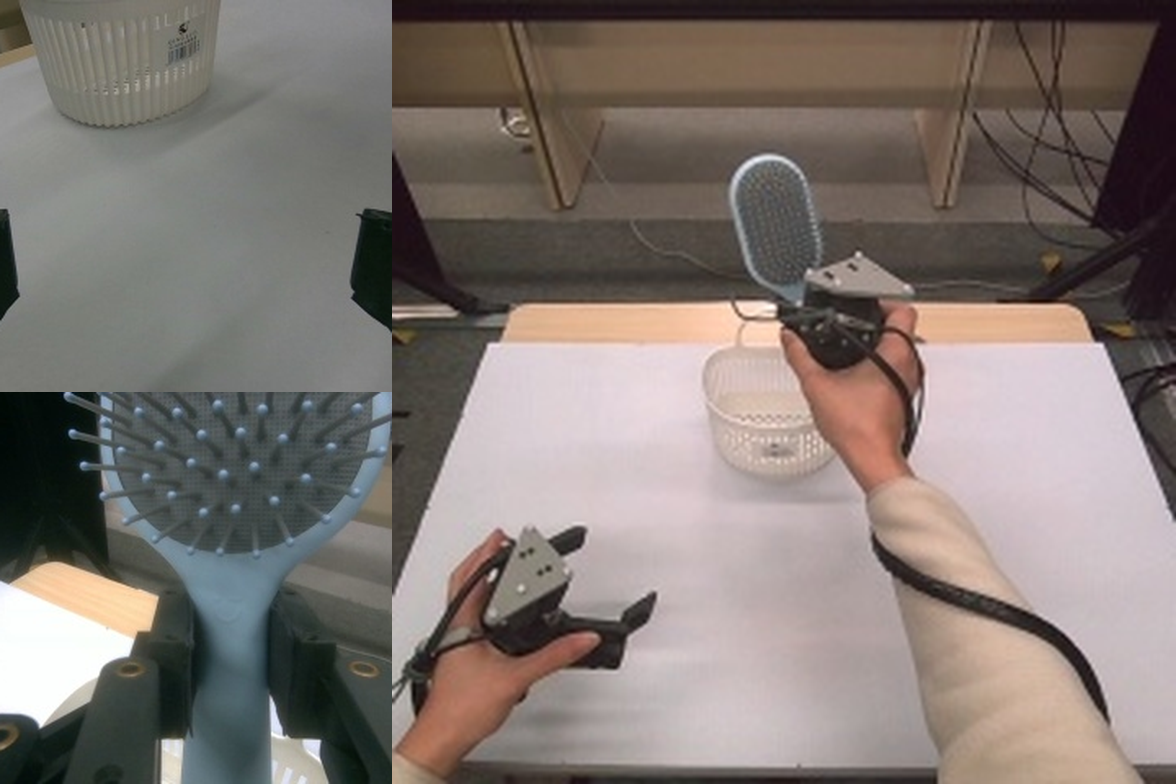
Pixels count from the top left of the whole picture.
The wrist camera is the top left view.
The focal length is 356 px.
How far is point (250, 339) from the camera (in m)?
0.160
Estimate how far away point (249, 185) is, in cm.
23.4
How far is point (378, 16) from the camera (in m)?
0.467
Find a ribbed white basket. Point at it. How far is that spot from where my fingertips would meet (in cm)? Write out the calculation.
Where the fingertips would meet: at (185, 219), depth ≈ 11.4 cm
Ribbed white basket: at (124, 66), depth ≈ 24.8 cm
Ahead = object depth - fingertip depth = 24.8 - 11.4 = 13.4 cm
Right of the fingertips ≈ -3.1 cm
Down from the fingertips ≈ -9.9 cm
Straight-line distance = √(ahead² + right² + down²) = √(13.4² + (-3.1)² + (-9.9)²) = 16.9 cm
